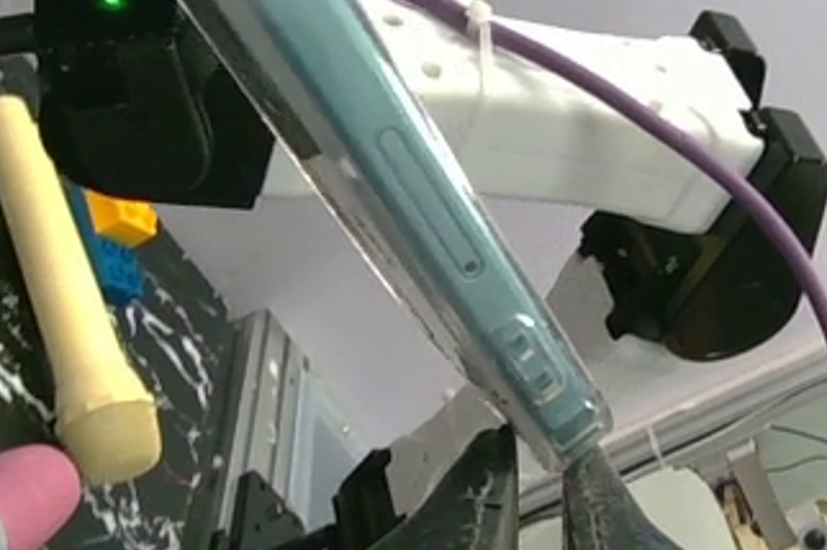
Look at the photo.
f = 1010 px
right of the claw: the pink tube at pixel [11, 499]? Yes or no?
No.
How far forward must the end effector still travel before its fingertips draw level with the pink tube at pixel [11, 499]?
That'd be 12.3 centimetres.
